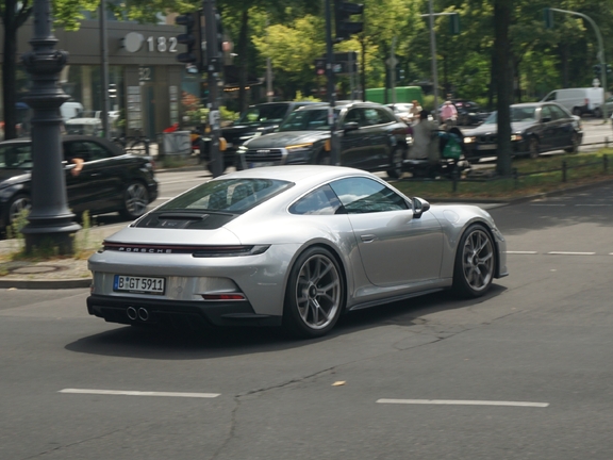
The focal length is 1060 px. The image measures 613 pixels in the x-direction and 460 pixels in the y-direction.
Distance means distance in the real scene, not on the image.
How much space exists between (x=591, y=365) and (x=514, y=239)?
7581 millimetres

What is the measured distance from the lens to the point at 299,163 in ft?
74.2

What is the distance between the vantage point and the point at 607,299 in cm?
961

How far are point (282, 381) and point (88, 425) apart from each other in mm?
1407

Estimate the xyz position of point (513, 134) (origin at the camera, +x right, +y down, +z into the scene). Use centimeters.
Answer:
(566, -261, 2909)

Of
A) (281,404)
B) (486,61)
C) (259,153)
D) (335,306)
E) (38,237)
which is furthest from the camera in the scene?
(486,61)

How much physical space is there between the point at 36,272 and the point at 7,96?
15.5m

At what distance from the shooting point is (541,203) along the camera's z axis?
19.1m

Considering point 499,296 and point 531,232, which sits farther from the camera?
point 531,232

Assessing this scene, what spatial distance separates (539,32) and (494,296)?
55.0m

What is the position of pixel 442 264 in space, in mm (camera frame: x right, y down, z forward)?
(1213, 309, 9502)

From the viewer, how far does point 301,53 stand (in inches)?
2574

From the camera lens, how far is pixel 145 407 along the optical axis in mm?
6246

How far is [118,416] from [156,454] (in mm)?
854

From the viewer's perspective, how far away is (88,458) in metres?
5.22

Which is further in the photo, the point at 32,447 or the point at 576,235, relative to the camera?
the point at 576,235

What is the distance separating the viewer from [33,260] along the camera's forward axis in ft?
42.1

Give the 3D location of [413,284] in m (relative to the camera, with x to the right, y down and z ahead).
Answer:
(0.93, 0.48, 9.22)

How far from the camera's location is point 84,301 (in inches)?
419

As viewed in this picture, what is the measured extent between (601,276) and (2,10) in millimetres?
21860

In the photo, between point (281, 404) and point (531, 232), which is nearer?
point (281, 404)

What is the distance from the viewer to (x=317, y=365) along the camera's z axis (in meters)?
7.25

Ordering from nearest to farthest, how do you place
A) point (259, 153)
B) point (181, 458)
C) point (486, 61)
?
point (181, 458) < point (259, 153) < point (486, 61)
